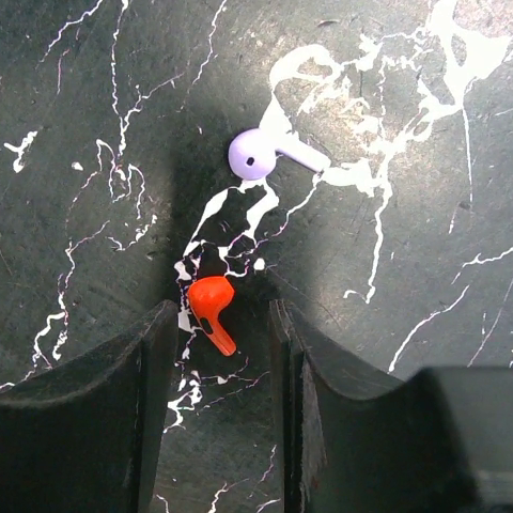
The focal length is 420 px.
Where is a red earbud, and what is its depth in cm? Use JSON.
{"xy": [211, 306], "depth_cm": 14.6}
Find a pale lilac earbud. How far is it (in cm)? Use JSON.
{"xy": [262, 153], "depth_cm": 13.2}
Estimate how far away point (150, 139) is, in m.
0.14
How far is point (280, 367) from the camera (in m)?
0.12
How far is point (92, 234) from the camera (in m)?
0.15
